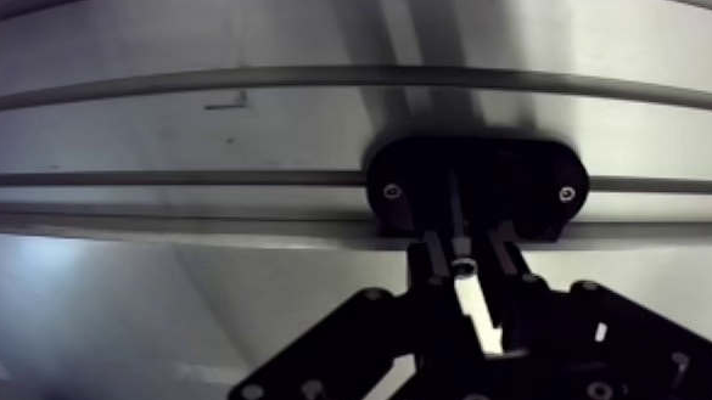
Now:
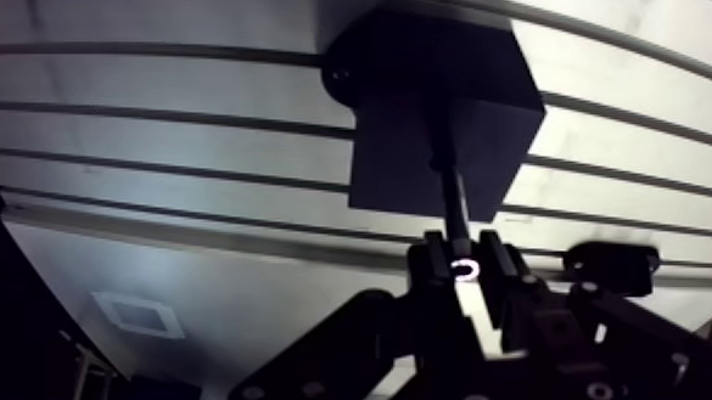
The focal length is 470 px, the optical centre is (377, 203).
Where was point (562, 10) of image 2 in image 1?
out of view
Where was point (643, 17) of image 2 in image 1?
out of view
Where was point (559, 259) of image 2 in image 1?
[361, 192]
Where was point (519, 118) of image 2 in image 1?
out of view
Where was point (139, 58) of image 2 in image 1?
out of view
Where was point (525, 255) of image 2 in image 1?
[291, 190]
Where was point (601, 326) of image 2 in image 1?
on the gripper
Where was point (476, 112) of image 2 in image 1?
out of view
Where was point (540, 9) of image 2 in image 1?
out of view
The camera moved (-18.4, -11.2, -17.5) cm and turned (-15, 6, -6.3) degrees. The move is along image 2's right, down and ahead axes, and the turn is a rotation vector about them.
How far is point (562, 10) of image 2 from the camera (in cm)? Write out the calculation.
Match in image 1: out of view, so can't triangulate
Estimated depth ≈ 21.3 cm
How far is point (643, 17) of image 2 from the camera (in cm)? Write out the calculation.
Match in image 1: out of view, so can't triangulate
Estimated depth ≈ 20.9 cm
